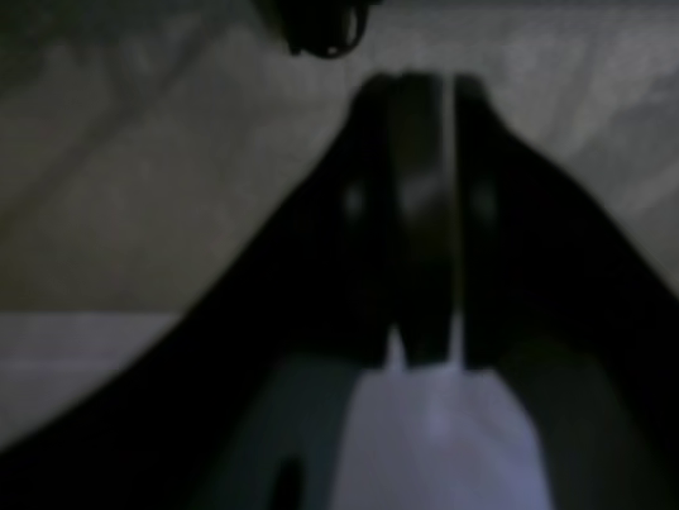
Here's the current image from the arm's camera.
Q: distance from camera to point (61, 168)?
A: 36.0 inches
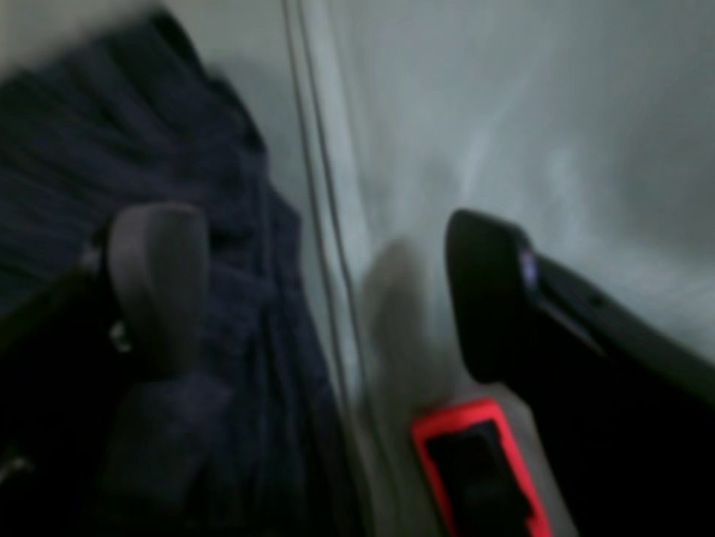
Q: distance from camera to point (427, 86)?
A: 5.6 inches
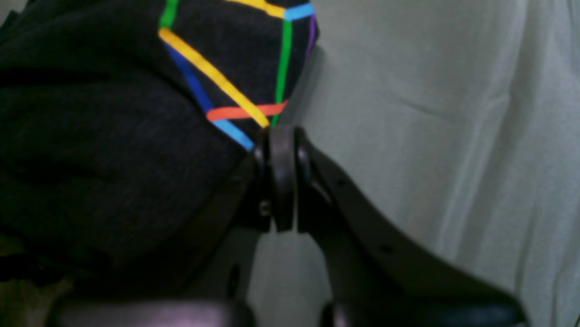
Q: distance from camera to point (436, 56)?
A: 6.7 inches
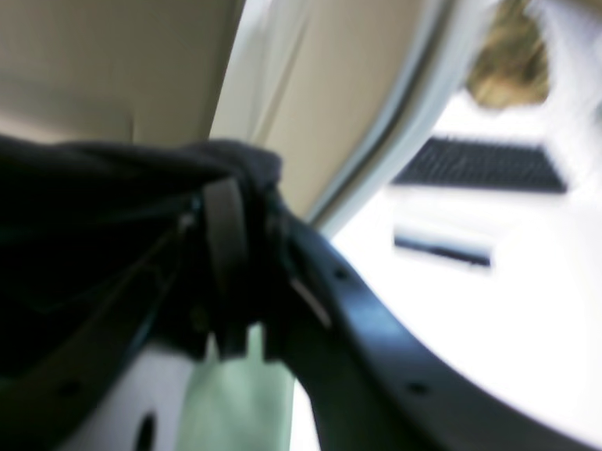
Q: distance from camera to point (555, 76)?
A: 46.6 inches
